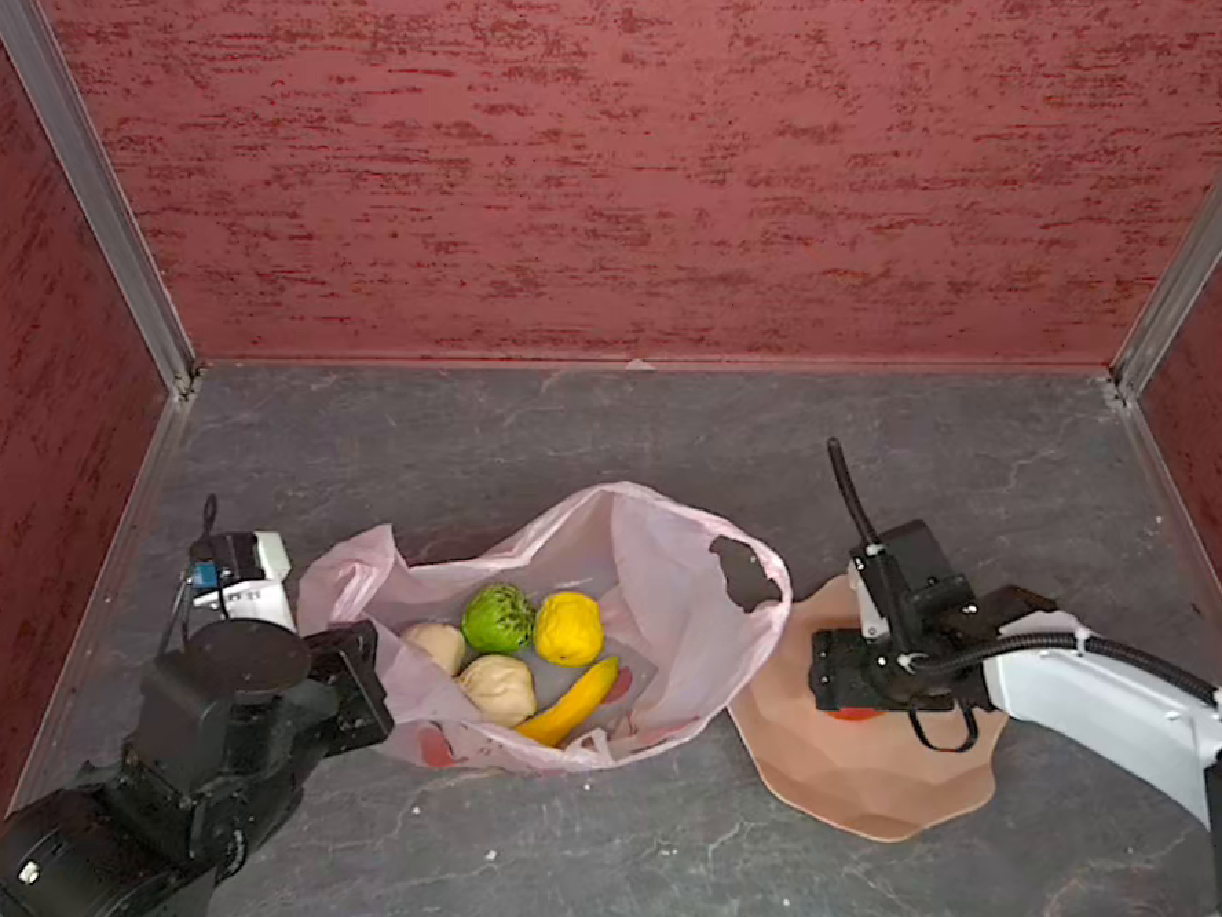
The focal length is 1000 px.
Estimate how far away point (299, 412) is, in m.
1.199
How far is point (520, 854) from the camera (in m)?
0.867
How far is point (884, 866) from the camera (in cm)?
86.3
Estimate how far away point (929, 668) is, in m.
0.686
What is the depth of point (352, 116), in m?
1.004
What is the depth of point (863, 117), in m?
0.997
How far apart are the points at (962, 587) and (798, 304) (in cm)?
53.7
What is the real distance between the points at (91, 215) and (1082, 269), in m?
1.106
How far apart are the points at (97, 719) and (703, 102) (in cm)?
83.4
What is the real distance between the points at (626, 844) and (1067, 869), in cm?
38.2
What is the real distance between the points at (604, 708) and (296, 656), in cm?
49.9
